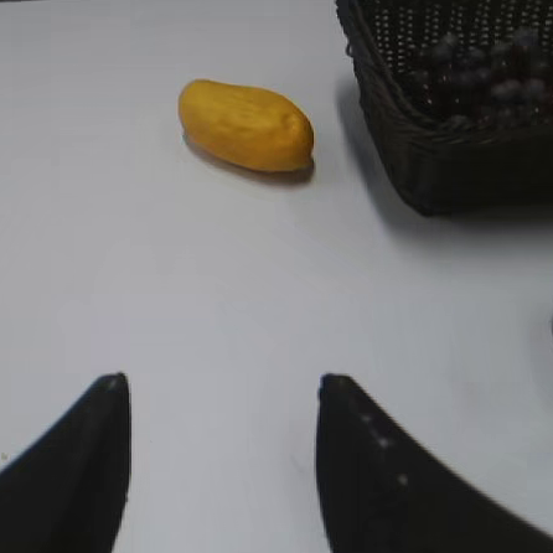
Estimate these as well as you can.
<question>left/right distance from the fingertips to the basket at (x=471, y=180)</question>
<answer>right: 172 millimetres</answer>
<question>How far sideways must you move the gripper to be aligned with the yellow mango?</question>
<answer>right: 22 millimetres</answer>
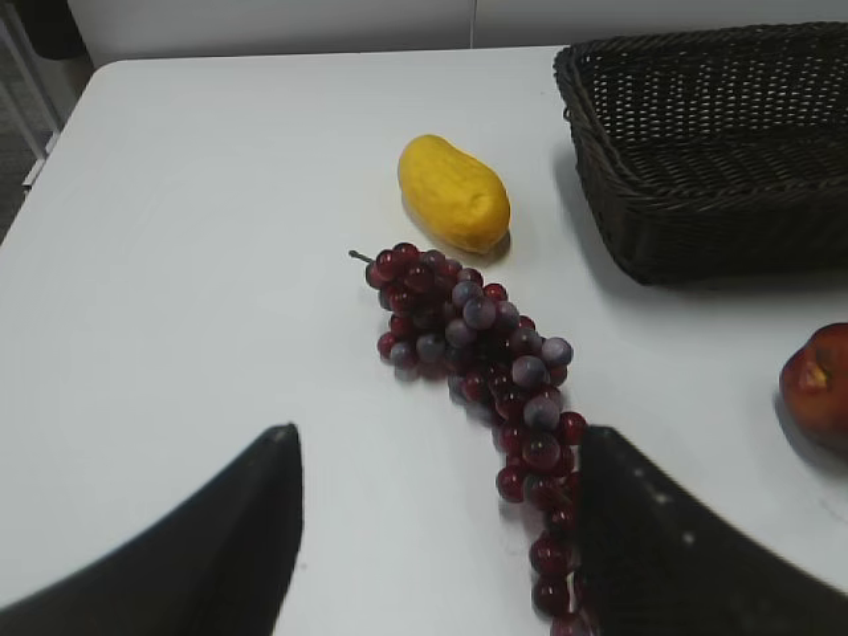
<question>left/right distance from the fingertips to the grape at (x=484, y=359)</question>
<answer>right: 32 millimetres</answer>
